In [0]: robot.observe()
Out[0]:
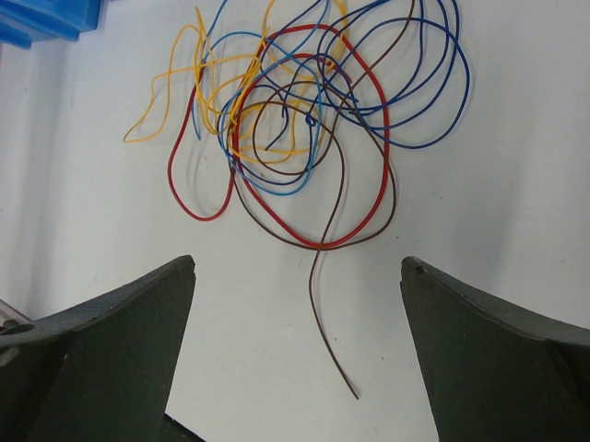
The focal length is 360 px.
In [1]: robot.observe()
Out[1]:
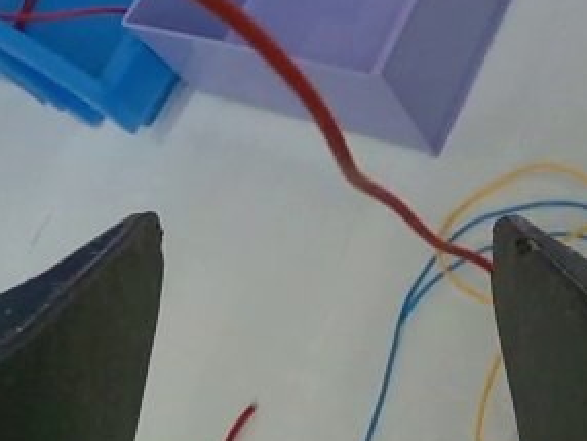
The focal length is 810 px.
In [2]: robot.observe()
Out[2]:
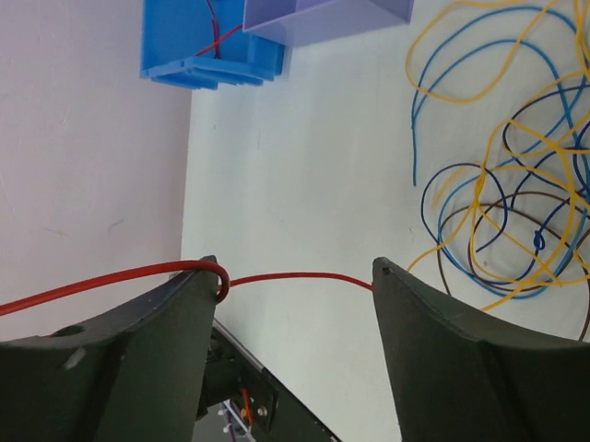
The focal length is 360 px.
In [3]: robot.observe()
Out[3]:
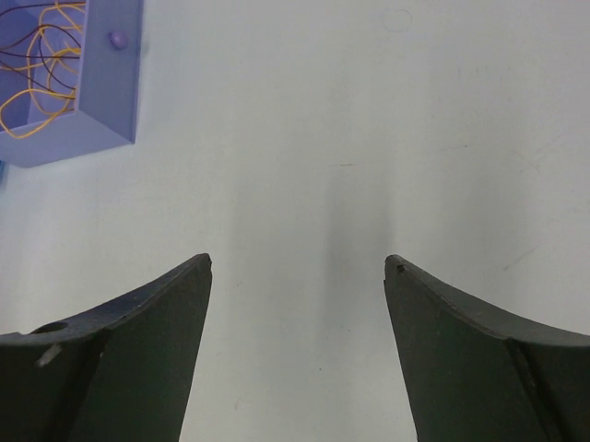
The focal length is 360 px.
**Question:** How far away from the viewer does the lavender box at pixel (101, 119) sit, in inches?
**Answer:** It's about 14.2 inches away.

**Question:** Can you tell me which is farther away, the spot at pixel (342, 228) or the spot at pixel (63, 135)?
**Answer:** The farther one is the spot at pixel (63, 135).

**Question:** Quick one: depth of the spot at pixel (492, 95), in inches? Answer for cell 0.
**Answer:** 8.5 inches, roughly.

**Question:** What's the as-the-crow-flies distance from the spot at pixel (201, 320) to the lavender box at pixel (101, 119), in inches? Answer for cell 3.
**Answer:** About 12.2 inches.

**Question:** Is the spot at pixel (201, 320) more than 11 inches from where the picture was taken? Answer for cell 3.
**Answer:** No

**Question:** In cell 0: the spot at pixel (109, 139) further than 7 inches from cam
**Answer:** Yes

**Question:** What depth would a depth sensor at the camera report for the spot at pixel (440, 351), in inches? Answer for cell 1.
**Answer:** Looks like 13.3 inches.

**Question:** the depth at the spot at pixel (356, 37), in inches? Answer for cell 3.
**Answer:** It's 13.7 inches away.

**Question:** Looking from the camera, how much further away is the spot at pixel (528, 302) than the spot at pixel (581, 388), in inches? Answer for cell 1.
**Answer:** Close to 1.0 inches.

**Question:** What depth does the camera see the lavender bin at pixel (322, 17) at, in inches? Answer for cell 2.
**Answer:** Roughly 12.8 inches from the viewpoint.

